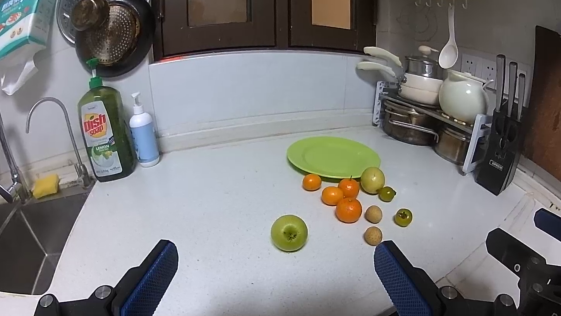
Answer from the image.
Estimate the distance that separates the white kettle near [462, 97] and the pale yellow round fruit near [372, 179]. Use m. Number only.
0.363
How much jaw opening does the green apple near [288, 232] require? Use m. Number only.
0.048
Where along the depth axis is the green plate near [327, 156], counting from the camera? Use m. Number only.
0.570
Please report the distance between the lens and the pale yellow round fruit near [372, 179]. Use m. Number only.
0.416
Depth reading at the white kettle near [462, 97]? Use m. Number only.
0.444
